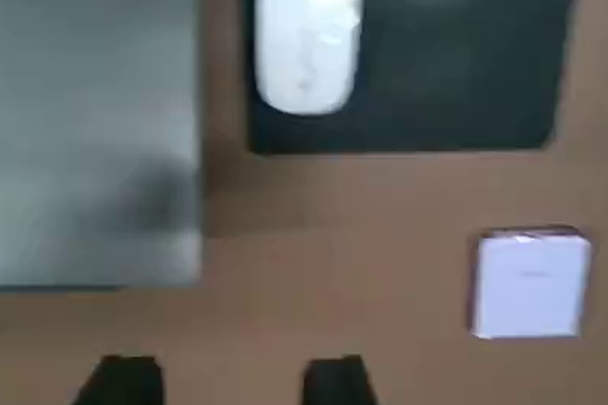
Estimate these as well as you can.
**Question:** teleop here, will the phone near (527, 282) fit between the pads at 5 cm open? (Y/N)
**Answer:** N

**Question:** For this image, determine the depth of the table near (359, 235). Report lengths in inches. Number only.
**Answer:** 17.3

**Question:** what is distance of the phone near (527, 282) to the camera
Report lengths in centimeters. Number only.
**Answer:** 43.4

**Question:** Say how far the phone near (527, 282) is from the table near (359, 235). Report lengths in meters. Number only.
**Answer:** 0.126

